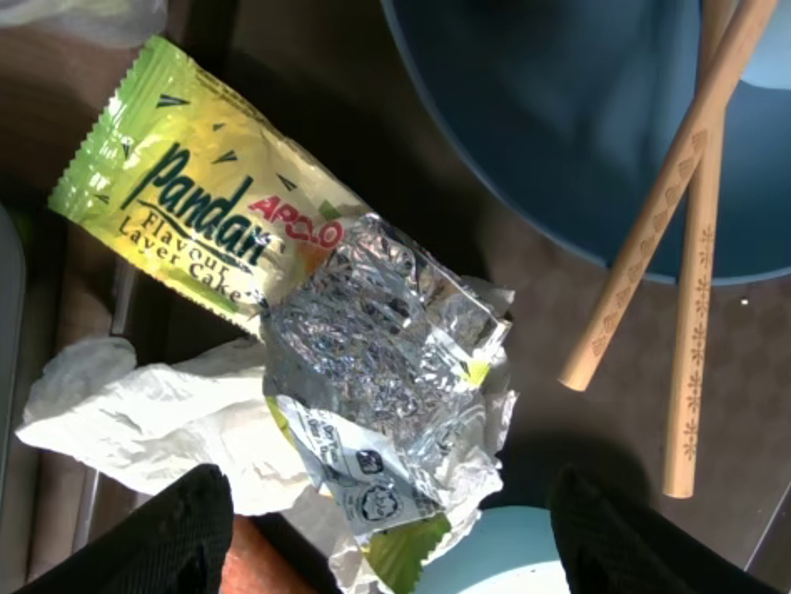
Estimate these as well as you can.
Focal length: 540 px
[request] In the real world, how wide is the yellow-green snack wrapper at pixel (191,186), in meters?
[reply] 0.070 meters.
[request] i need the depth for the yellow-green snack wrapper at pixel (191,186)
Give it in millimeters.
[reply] 146 millimeters.
